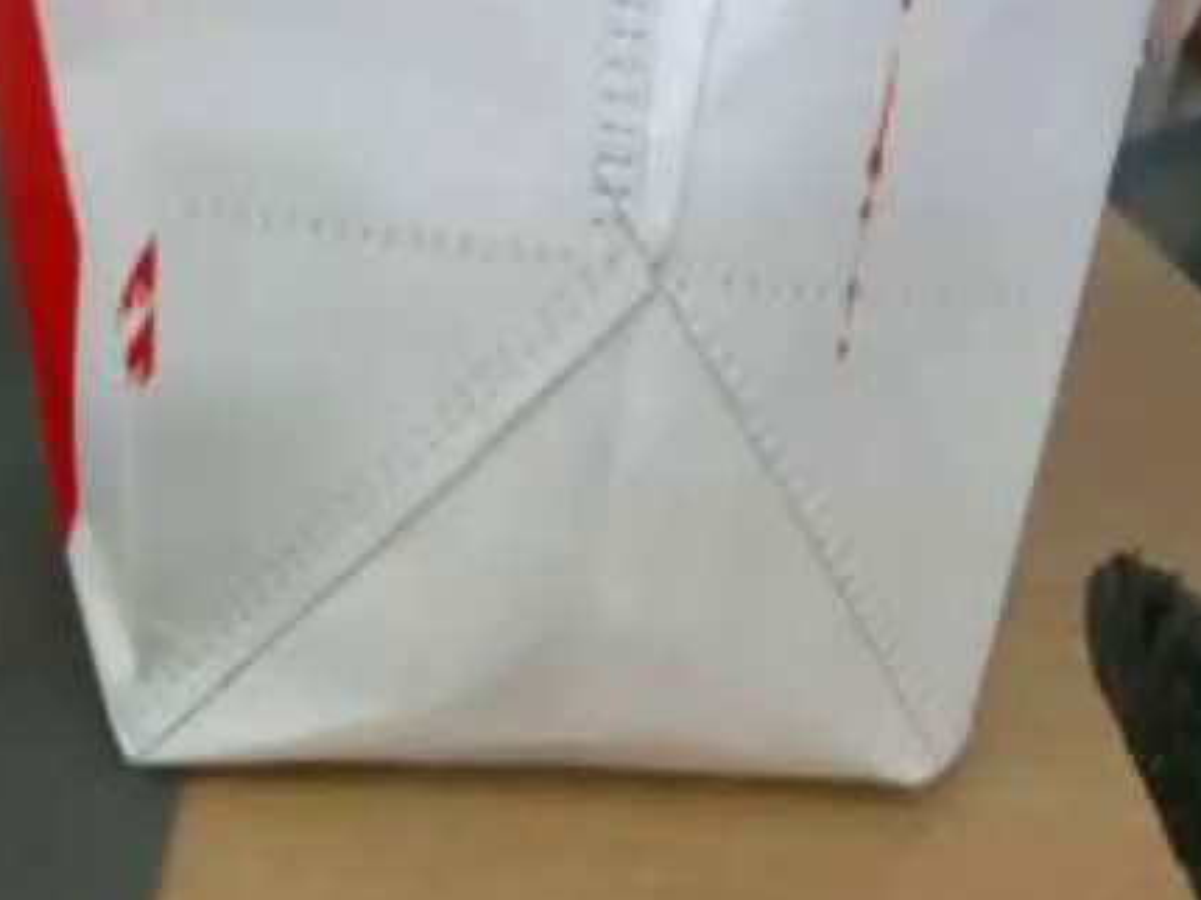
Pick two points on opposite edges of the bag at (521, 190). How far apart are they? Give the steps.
Physical size: about 23.4 cm
Endpoints: (6, 190), (1104, 190)
Size in pixels = 1104 - 6 = 1098 px
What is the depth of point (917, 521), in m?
0.300
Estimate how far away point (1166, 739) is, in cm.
11.6
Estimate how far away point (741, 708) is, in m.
0.306
